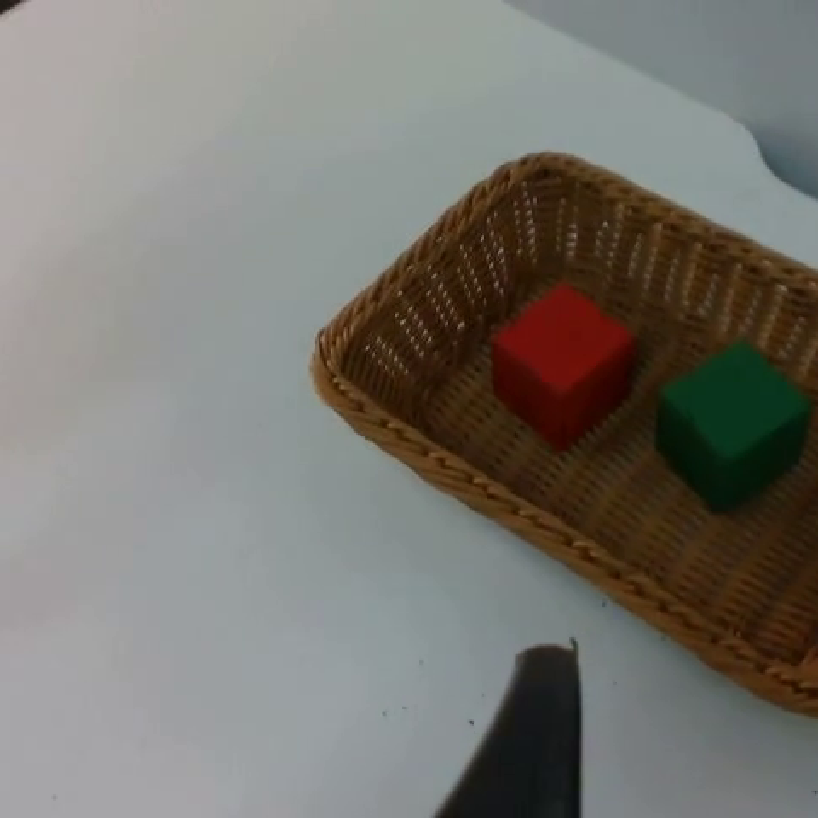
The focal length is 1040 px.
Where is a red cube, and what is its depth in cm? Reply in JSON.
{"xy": [563, 358], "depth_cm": 47.9}
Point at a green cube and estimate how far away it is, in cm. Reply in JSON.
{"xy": [733, 421], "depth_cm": 45.7}
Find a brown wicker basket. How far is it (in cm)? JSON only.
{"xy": [812, 592], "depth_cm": 46.7}
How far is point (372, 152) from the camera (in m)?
0.656
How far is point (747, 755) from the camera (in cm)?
43.9
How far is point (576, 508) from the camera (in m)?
0.495
